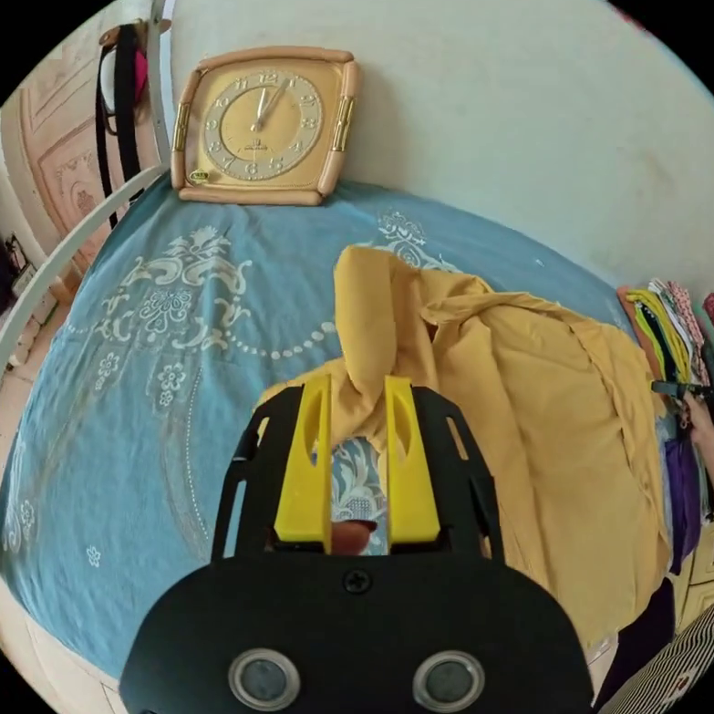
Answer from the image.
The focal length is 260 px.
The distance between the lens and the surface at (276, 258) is 0.485 m.
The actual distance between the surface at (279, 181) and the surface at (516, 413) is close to 0.770 m.
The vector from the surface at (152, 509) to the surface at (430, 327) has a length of 0.491 m.
